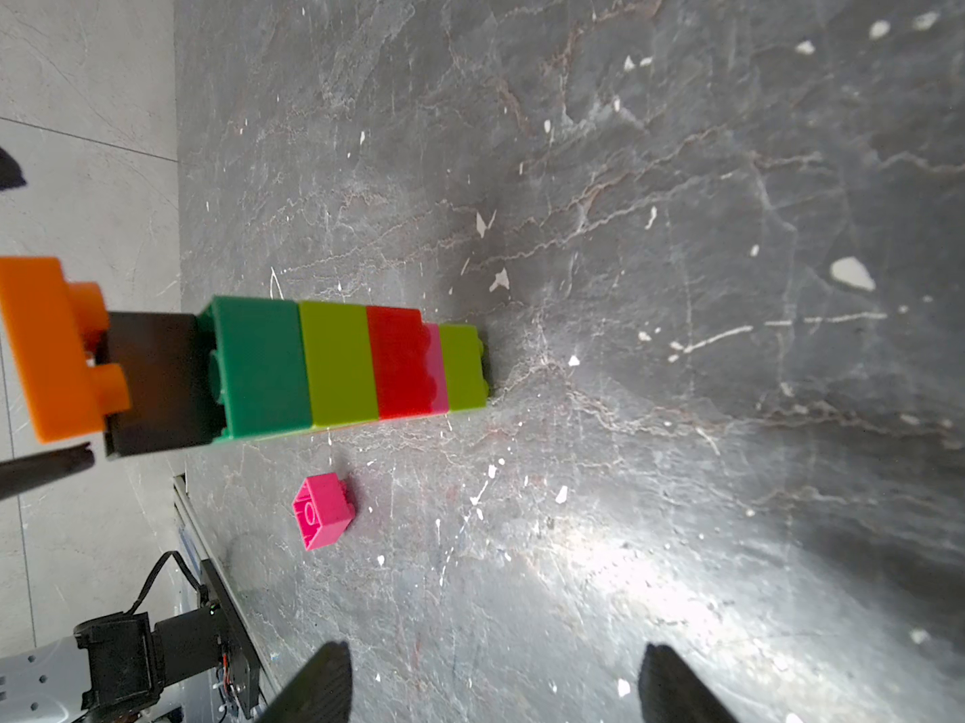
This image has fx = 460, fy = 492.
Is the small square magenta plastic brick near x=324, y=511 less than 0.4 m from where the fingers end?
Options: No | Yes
Yes
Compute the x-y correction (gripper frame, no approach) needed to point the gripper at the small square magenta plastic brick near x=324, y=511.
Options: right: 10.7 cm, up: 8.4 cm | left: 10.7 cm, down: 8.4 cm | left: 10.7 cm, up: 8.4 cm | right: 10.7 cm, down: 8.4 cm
left: 10.7 cm, down: 8.4 cm
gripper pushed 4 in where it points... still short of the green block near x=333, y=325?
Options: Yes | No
No
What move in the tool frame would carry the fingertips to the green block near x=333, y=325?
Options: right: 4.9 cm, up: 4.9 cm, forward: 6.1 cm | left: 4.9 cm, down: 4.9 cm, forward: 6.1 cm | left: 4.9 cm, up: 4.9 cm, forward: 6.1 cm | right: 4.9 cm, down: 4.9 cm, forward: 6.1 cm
left: 4.9 cm, up: 4.9 cm, forward: 6.1 cm
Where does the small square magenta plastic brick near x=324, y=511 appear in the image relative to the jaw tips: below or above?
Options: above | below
above
